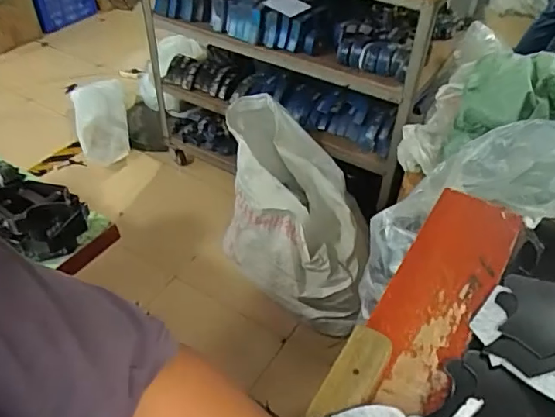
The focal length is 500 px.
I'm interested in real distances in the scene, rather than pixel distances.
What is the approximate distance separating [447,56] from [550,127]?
95.0cm

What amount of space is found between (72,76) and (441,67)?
181.6 cm

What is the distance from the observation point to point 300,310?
1722 millimetres

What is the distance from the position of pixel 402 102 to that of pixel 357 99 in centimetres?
21.3

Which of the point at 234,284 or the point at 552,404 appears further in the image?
the point at 234,284

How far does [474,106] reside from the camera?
1.347 metres

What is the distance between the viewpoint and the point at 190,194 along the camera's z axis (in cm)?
219.9

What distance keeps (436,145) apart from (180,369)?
116.0cm

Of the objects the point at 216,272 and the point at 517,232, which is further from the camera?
the point at 216,272

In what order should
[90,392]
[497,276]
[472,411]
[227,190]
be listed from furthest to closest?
[227,190] → [497,276] → [472,411] → [90,392]

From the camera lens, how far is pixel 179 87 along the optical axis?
1.939 m

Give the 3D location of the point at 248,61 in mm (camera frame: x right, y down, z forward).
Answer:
(-113, -575, 1960)

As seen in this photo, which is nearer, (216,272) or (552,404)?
(552,404)

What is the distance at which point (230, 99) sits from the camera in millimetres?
1884

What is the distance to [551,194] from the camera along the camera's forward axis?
34.43 inches

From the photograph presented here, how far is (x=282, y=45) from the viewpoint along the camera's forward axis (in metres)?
1.652

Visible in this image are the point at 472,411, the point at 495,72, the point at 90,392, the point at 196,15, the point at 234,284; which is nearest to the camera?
the point at 90,392

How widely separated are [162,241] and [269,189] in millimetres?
686

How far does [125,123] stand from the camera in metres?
2.266

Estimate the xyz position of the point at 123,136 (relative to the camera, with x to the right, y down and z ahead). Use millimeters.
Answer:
(-671, -312, 2172)

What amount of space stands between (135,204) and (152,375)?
197.0 centimetres

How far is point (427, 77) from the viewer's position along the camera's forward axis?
1755 millimetres

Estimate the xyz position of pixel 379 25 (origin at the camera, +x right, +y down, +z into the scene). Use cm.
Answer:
(34.5, -61.6, 169.3)
